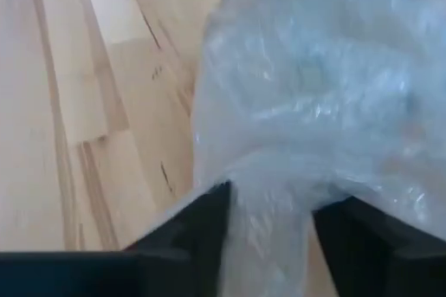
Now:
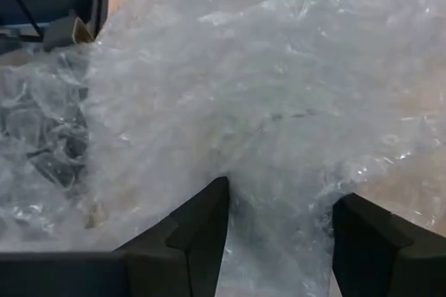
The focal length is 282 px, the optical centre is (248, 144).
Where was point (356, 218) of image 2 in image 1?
on the gripper
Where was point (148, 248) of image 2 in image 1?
on the gripper
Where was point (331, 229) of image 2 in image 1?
on the gripper
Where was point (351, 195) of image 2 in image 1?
on the gripper
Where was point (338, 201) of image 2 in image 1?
on the gripper
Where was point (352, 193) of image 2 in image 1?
on the gripper
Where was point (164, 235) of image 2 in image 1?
on the gripper
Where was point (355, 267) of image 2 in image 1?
on the gripper
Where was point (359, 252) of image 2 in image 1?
on the gripper
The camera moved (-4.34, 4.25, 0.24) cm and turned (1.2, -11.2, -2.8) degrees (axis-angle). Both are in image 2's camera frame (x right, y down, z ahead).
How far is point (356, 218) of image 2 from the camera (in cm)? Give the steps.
In image 1: it moves with the camera, so can't triangulate
Depth by eye: about 7.4 cm
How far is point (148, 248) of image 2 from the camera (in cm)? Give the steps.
In image 1: it moves with the camera, so can't triangulate
Depth by eye: about 5.6 cm
